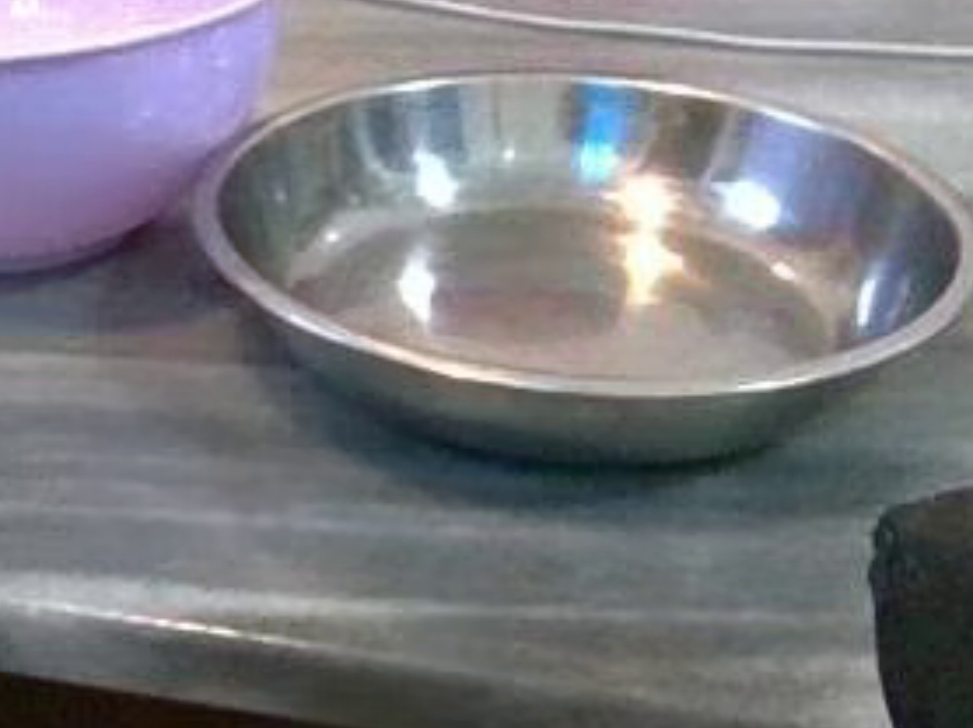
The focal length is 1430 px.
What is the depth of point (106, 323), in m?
0.310
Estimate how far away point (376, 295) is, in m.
0.314
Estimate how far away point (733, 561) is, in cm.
24.1
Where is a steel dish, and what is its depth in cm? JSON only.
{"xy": [589, 260], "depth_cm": 32.2}
